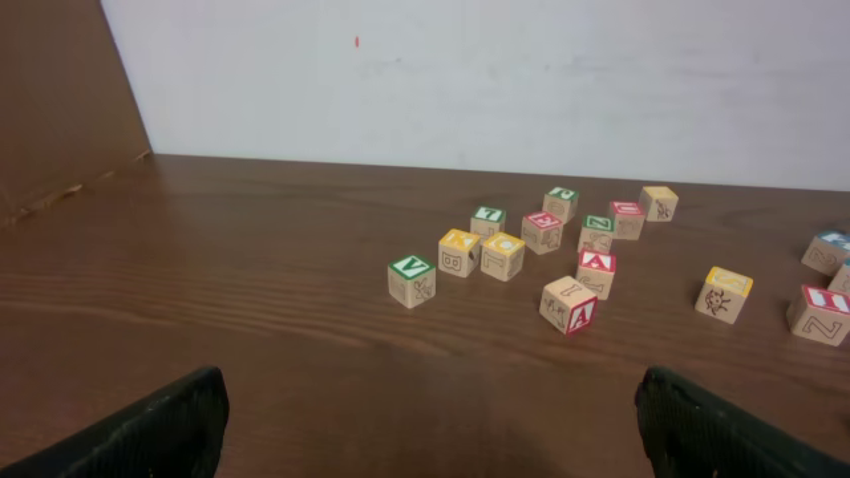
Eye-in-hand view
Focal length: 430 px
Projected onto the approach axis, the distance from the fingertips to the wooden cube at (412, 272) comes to 9.3 in.
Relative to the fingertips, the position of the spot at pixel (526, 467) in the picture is lower.
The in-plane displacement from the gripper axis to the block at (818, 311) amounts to 11.5 in right and 4.6 in down.
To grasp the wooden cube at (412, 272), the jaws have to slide left.
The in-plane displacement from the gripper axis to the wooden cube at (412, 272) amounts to 0.5 in left and 4.3 in down.
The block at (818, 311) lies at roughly 12.6 in from the camera.
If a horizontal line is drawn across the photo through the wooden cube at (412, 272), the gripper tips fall below it.
